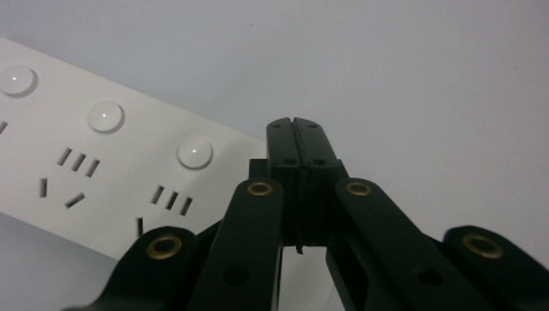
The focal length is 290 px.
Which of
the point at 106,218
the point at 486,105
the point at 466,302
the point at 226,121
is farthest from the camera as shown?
the point at 486,105

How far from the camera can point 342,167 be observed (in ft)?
0.298

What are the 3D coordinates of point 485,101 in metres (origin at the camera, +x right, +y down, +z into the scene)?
(0.137, -0.035, 0.189)

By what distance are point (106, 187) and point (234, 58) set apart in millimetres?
104

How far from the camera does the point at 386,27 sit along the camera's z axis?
19.9cm

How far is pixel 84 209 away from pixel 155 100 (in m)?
0.055

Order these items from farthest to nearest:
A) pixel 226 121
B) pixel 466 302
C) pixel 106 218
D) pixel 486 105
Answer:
1. pixel 486 105
2. pixel 226 121
3. pixel 106 218
4. pixel 466 302

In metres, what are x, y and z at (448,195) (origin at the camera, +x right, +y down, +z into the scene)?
(0.100, 0.023, 0.167)

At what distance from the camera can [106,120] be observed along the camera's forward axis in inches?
4.98

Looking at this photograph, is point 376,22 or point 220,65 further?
point 376,22

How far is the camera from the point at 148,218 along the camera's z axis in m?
0.118

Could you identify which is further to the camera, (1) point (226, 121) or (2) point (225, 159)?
(1) point (226, 121)

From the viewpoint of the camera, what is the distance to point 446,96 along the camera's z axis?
0.187m

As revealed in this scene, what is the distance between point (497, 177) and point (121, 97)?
211 millimetres

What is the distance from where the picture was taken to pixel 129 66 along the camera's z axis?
0.170 meters

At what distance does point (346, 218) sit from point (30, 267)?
150mm

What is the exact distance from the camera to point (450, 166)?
6.80 inches

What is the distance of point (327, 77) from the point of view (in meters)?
0.182

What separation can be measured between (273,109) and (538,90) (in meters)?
0.181

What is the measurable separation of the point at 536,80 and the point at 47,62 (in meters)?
0.291

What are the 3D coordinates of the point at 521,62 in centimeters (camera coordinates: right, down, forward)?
(17.1, -6.5, 20.3)

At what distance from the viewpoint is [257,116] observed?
0.553 ft
